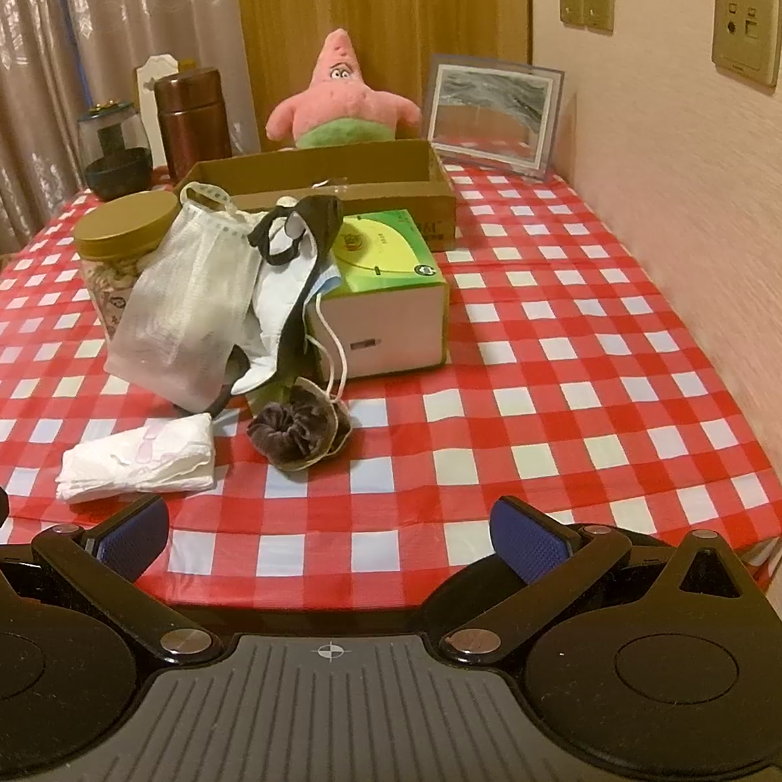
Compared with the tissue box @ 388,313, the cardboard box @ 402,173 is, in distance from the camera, farther.
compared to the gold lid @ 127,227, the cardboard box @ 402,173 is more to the right in this shot.
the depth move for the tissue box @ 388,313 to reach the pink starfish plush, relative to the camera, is farther
